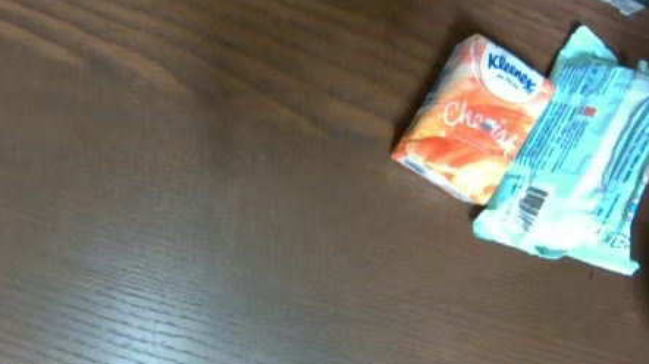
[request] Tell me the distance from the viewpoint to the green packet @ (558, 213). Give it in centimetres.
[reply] The depth is 24.9 cm.
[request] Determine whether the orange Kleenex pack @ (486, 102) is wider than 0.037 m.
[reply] yes
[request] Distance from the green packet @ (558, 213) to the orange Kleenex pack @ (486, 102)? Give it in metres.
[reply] My estimate is 0.071 m.
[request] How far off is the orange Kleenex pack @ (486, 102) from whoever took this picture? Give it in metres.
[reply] The camera is 0.240 m from the orange Kleenex pack @ (486, 102).
